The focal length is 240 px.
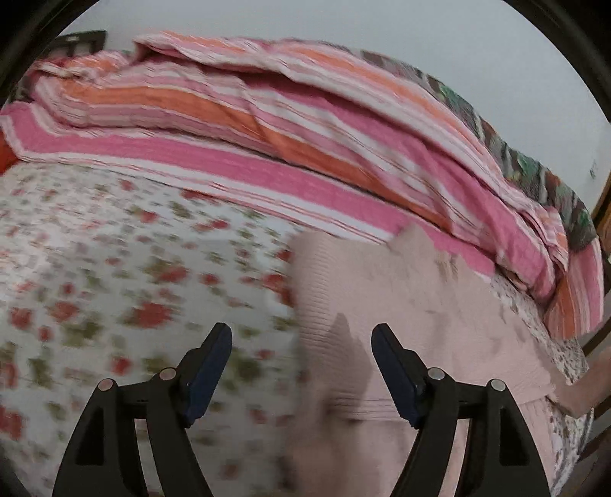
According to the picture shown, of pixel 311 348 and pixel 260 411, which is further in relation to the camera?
pixel 311 348

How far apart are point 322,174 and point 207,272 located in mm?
227

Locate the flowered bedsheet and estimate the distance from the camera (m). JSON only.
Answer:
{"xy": [114, 275], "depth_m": 0.129}

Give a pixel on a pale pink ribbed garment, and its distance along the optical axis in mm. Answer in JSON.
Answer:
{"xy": [401, 306], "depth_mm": 198}

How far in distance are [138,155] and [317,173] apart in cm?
25.7

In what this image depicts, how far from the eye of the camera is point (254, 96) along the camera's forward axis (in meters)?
0.24

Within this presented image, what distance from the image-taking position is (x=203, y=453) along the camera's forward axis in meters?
0.08

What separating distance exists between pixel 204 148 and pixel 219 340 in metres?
0.29

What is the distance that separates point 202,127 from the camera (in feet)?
0.88

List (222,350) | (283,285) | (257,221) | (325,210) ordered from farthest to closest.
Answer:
(325,210) → (257,221) → (283,285) → (222,350)

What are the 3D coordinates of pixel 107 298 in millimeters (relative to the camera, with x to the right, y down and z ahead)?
(-130, 22, 116)

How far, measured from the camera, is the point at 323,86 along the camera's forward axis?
22.7cm

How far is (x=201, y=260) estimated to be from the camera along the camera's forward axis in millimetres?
171

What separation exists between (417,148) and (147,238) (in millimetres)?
331

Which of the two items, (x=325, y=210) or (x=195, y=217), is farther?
(x=325, y=210)

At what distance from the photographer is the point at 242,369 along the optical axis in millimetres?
123

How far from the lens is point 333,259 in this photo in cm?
18.9

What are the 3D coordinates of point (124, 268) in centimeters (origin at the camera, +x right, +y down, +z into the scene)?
(-13.0, 0.1, 13.7)

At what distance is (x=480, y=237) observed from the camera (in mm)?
324
